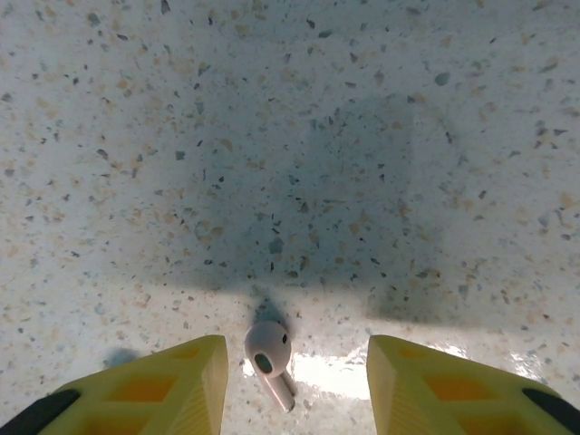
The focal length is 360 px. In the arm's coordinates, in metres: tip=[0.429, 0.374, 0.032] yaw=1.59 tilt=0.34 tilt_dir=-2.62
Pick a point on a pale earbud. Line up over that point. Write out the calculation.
Pale earbud: pixel (268, 349)
Spot straight below the gripper: (305, 324)
Offset right in the picture ≈ -0.008 m
Offset up in the picture ≈ -0.002 m
Picture right, in the arm's axes = (cos(yaw), sin(yaw)) = (cos(1.59), sin(1.59)) = (-0.019, 1.000)
Picture up, in the arm's axes = (-sin(yaw), cos(yaw)) = (-1.000, -0.019)
Move = offset right × picture right + offset up × picture up = -0.008 × (-0.019, 1.000) + (-0.002) × (-1.000, -0.019) = (0.002, -0.008) m
Goal = tip + move = (0.429, 0.374) + (0.002, -0.008) = (0.431, 0.366) m
Distance to move = √(0.002² + (-0.008)²) = 0.008 m
Lined up to begin with (within 0.02 m)? 0.008 < 0.02, so yes
